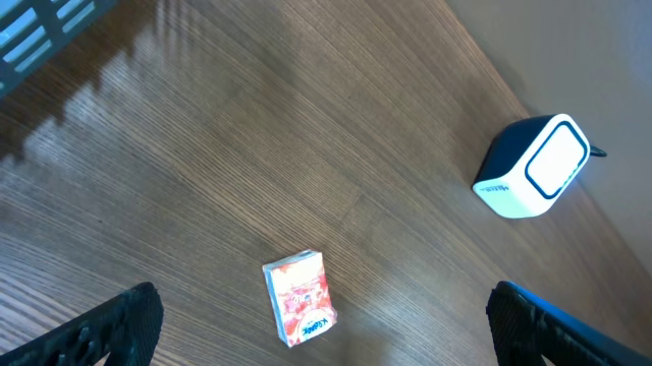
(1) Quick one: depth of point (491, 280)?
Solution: 17.8 inches from the camera.
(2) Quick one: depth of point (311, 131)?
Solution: 13.3 inches from the camera.
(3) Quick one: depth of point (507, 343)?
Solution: 3.4 inches from the camera.
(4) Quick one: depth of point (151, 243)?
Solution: 10.6 inches from the camera.
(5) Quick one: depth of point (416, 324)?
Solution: 15.3 inches from the camera.
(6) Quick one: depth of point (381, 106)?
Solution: 14.9 inches from the camera.
